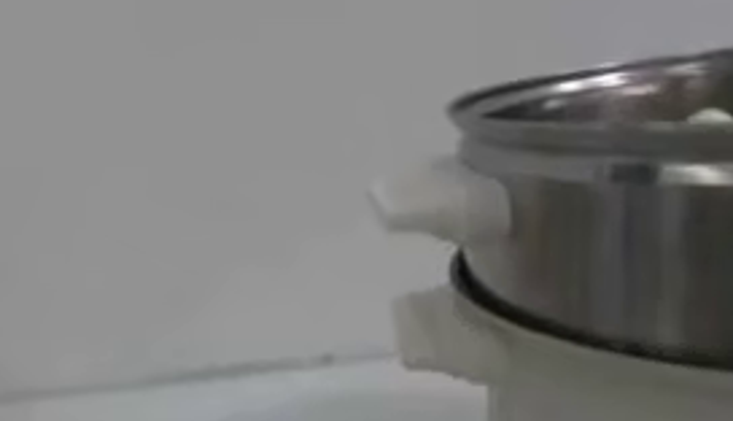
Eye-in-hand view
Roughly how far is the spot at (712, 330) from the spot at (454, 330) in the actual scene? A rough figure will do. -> approx 5 in
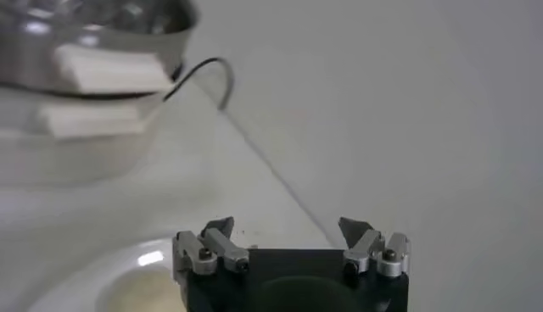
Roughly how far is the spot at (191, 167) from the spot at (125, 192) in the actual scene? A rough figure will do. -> approx 4 in
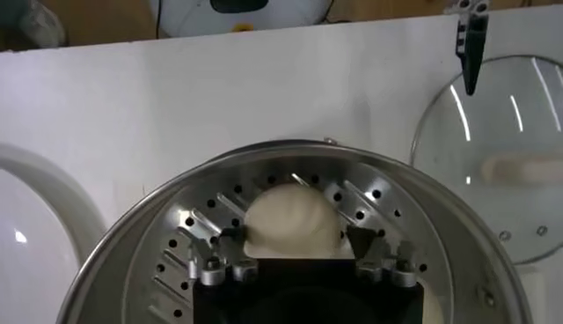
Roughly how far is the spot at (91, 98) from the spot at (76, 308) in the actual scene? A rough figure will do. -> approx 11 in
